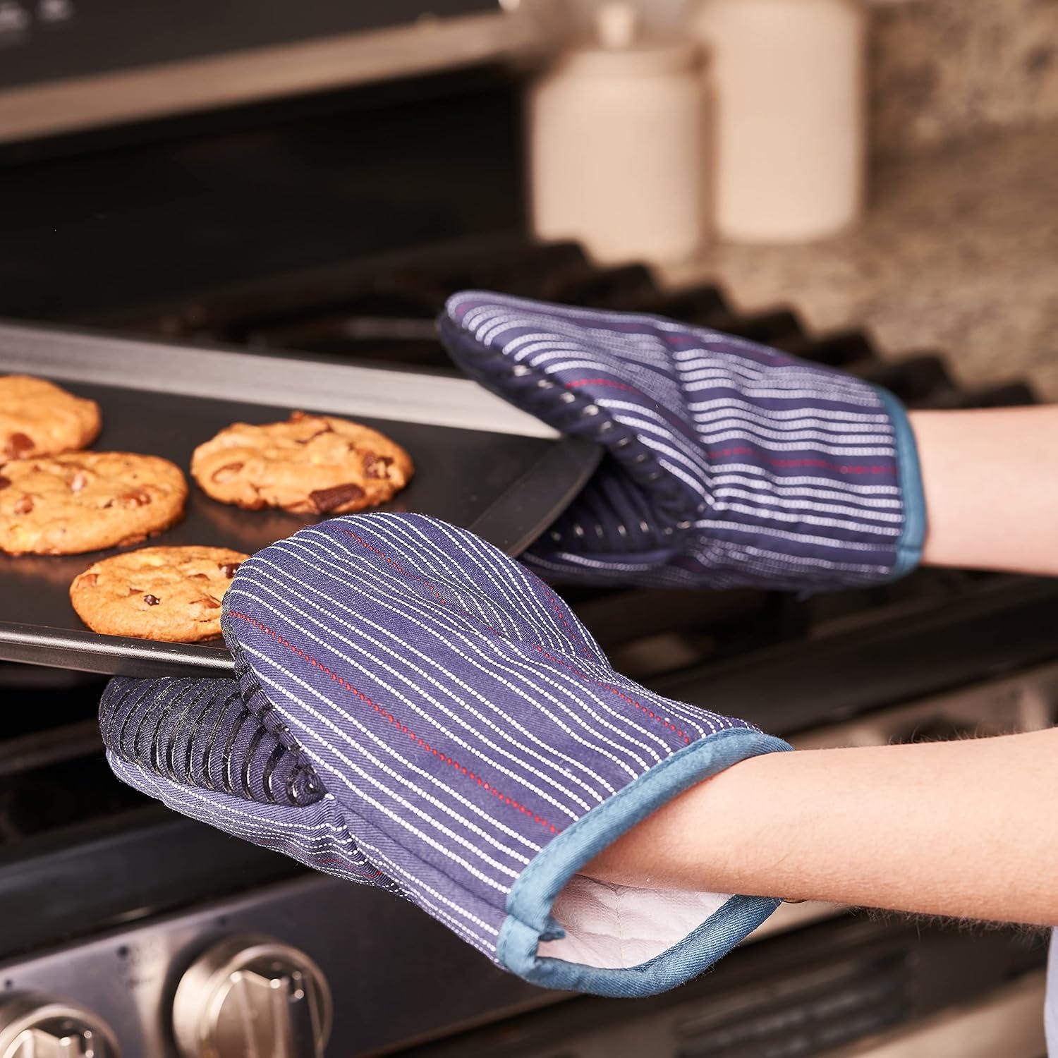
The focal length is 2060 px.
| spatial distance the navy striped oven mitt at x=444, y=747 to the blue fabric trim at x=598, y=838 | 6.8cm |
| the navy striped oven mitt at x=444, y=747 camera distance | 74.0cm |
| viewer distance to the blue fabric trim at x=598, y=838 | 70.9cm |
